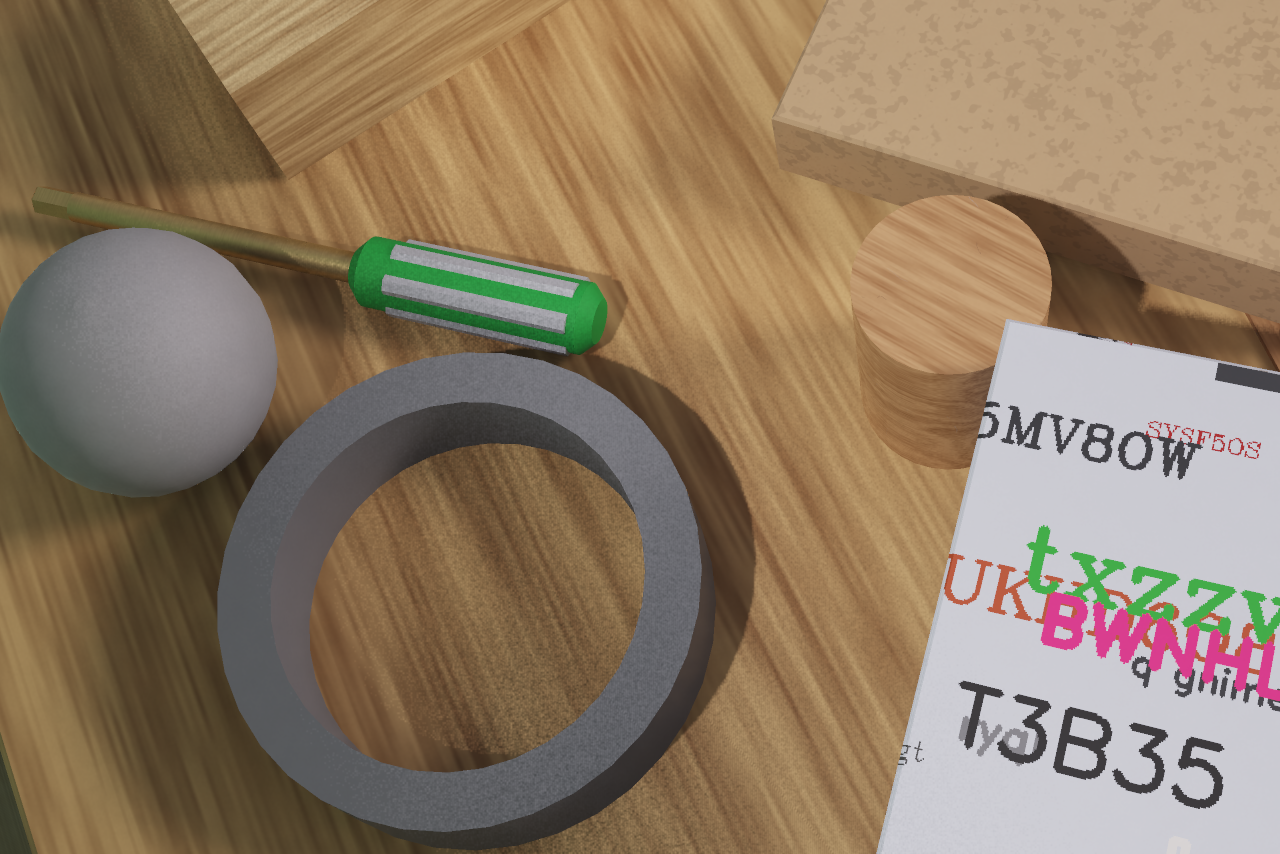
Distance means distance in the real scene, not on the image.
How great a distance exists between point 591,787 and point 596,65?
174mm

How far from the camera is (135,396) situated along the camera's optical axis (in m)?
0.349

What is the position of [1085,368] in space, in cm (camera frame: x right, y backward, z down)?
(7.5, -29.9, -1.0)

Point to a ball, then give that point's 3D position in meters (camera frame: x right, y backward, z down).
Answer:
[137,362], at (-0.098, -0.349, -0.013)

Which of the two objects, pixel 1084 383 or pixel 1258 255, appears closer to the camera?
pixel 1084 383

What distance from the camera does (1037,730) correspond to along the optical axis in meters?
0.279

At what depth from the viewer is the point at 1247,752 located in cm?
27.3

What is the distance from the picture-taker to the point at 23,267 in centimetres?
42.3

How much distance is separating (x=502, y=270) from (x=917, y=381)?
10.1 centimetres

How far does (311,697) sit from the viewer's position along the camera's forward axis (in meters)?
0.362

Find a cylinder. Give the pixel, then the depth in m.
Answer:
(940, 319), 0.327 m

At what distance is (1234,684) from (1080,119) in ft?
0.449

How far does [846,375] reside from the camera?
38.1cm

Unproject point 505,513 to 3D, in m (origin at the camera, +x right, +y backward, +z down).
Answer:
(-0.029, -0.381, 0.019)

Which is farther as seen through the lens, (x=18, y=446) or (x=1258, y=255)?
(x=18, y=446)

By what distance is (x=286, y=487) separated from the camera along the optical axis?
365 mm

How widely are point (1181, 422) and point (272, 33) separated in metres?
0.213

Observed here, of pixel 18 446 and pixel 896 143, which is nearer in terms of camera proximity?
pixel 896 143

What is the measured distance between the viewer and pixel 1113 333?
37.5 centimetres
